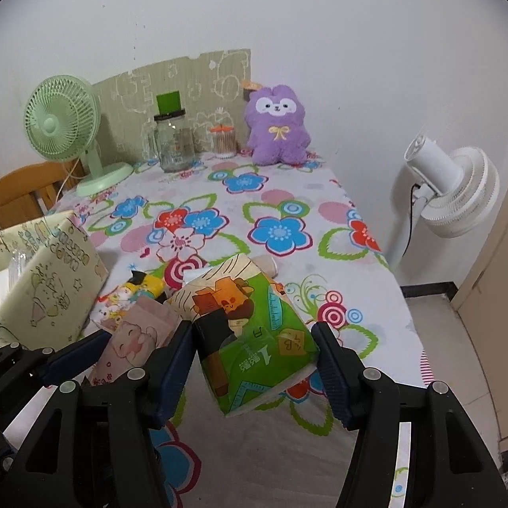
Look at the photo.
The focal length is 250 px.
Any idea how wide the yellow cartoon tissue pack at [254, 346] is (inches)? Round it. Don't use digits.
Two inches

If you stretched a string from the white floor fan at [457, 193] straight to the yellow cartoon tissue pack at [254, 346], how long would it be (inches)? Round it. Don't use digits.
Twenty-five inches

